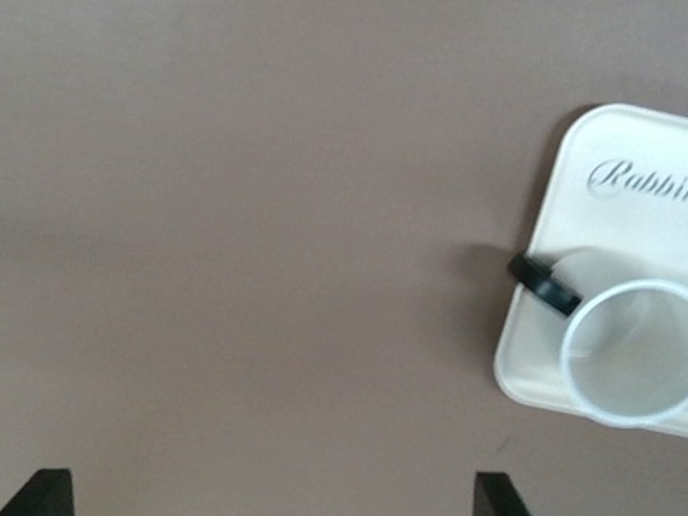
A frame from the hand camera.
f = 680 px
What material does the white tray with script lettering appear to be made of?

Plastic

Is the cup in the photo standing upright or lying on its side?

Standing upright

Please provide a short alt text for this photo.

A whitish cup with a black handle on a white tray, seen from above on a plain brownish-grey surface.

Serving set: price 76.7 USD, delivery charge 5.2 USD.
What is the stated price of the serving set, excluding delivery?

The stated price of the serving set is 76.7 USD.

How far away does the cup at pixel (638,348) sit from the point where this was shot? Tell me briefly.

From the viewpoint of this photo, the cup at pixel (638,348) is 19.2 in away.

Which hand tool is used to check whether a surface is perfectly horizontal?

A spirit level

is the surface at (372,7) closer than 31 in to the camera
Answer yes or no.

Yes

